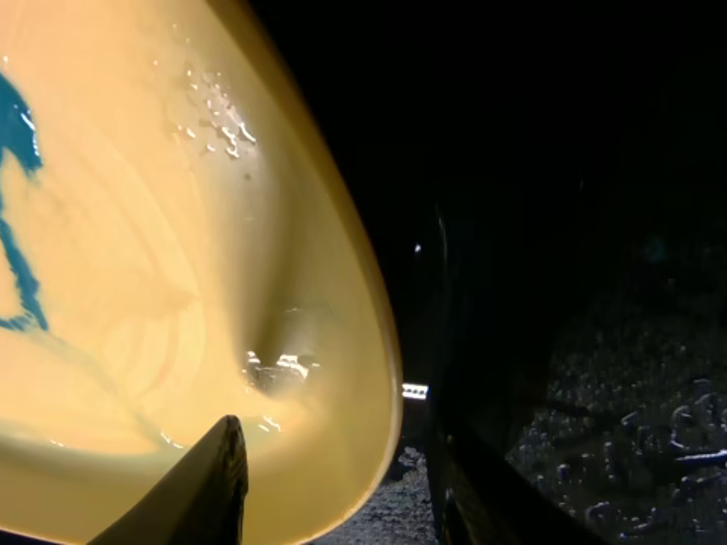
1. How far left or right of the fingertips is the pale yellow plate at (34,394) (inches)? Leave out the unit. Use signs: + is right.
-3.1
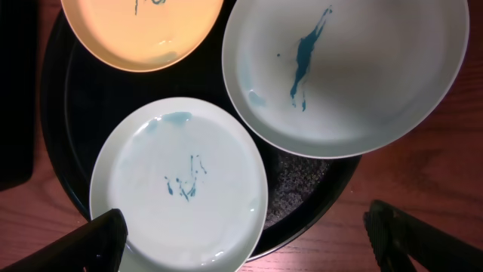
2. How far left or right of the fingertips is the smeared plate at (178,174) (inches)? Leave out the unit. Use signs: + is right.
-2.5
